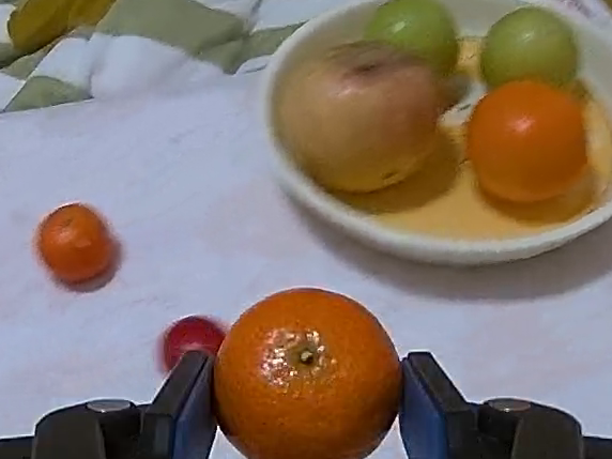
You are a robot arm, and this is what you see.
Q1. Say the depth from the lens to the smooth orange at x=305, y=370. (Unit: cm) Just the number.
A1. 12

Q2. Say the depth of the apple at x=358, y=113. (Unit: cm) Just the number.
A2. 33

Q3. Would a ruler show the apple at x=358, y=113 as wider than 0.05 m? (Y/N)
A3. Y.

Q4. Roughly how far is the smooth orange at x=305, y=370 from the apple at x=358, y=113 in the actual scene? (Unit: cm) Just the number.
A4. 22

